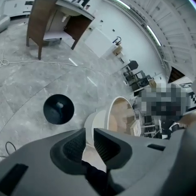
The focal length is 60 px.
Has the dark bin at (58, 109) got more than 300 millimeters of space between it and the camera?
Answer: yep
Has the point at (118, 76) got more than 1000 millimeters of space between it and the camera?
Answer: yep
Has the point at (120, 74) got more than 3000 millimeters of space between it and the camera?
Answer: nope
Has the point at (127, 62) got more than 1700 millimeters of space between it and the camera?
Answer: yep
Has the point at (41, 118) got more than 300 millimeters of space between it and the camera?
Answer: yep
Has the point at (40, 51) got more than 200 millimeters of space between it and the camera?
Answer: yep
